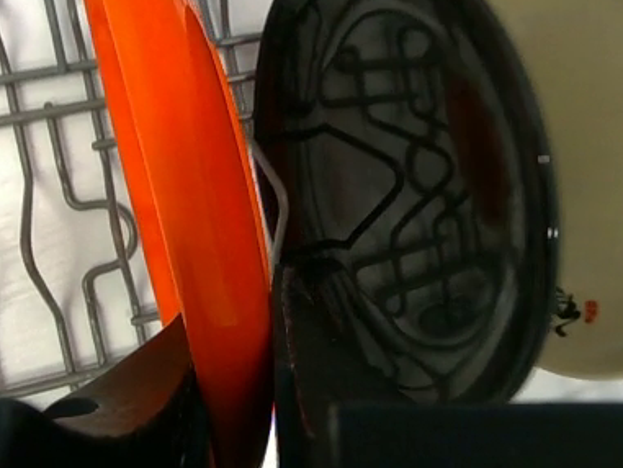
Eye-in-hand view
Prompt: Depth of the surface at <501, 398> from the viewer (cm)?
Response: 16.2 centimeters

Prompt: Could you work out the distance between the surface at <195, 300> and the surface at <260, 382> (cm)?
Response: 2.1 centimeters

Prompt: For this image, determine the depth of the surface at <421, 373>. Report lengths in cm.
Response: 19.2 centimeters

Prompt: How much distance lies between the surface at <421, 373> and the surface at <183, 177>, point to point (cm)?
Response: 12.1 centimeters

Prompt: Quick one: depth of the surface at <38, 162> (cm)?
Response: 24.0 centimeters

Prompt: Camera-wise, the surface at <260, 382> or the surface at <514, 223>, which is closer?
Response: the surface at <260, 382>

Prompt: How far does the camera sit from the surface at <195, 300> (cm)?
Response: 9.7 centimeters

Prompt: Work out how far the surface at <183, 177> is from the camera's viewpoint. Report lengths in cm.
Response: 9.4 centimeters

